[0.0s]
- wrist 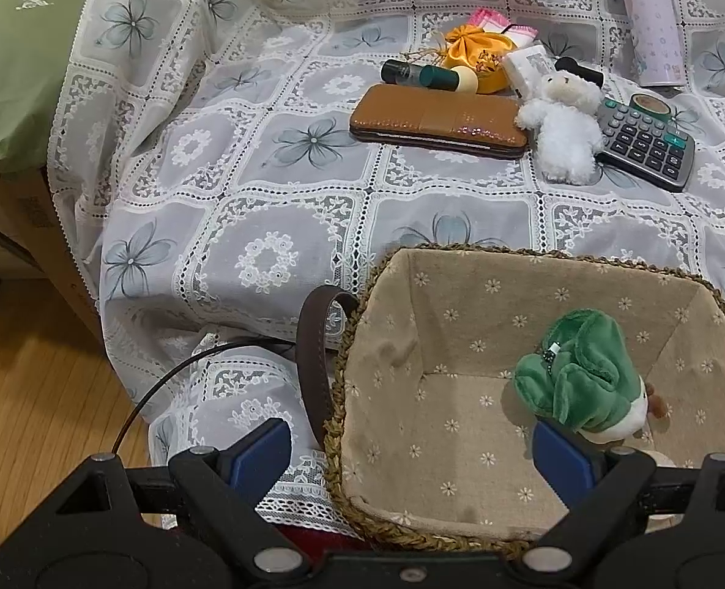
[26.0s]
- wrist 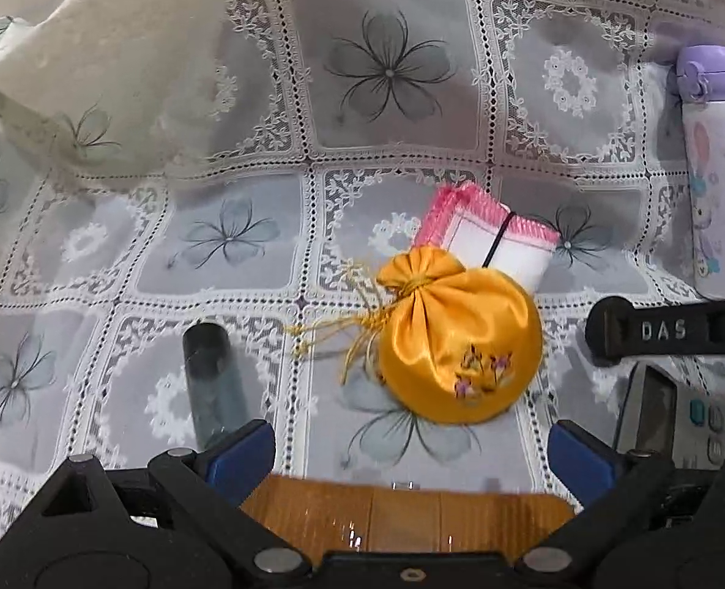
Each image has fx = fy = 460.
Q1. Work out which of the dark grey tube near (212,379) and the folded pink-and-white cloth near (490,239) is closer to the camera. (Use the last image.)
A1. the dark grey tube

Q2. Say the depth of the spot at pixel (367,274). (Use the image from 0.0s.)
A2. 11.7 inches

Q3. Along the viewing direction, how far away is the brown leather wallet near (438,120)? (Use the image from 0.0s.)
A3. 14.5 inches

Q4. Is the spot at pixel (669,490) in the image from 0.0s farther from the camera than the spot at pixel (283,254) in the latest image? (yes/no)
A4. no

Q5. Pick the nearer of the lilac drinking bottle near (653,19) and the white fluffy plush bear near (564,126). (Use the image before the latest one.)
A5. the white fluffy plush bear

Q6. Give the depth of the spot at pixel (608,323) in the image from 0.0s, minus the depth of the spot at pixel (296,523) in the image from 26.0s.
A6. 3.1 inches

